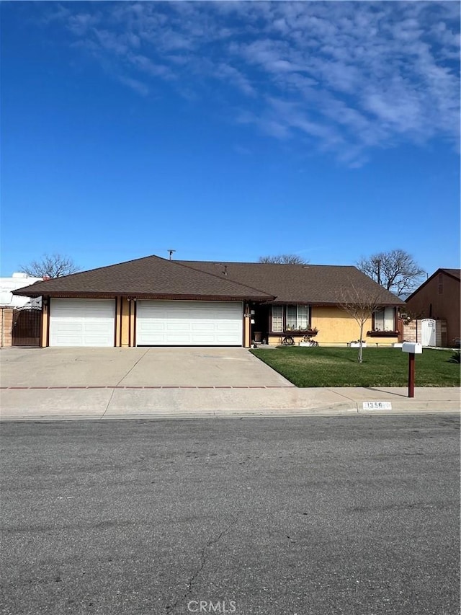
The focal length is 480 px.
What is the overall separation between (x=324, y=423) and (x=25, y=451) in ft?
16.7

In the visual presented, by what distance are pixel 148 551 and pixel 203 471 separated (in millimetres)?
2086

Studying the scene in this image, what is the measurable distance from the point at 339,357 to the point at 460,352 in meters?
5.50

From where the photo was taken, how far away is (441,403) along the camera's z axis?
35.0 feet

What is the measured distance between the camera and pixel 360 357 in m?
18.5

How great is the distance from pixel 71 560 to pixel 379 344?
87.5ft

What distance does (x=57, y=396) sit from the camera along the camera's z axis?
1091 centimetres

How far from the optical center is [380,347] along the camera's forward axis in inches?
1089

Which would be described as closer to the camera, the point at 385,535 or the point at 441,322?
the point at 385,535

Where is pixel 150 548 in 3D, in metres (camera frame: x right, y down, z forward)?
(-0.63, 1.88, 3.76)

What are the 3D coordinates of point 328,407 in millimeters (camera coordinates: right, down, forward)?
(2098, 2136, 10281)

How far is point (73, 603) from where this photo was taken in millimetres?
3012

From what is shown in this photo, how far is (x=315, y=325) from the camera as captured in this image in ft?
92.5

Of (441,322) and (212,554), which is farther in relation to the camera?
(441,322)

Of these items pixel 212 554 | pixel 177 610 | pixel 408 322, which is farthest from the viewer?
pixel 408 322

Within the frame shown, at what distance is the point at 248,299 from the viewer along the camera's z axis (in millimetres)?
24281

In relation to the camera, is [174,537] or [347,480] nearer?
[174,537]

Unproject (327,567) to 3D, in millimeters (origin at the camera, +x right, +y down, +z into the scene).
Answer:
(702, 1884, 3490)

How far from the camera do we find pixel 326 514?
4469 millimetres

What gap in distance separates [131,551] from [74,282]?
71.3 ft

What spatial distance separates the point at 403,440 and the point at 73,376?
31.1 ft

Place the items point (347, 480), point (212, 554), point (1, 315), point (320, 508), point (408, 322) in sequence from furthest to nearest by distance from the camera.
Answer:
point (408, 322)
point (1, 315)
point (347, 480)
point (320, 508)
point (212, 554)

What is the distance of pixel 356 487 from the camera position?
522 cm
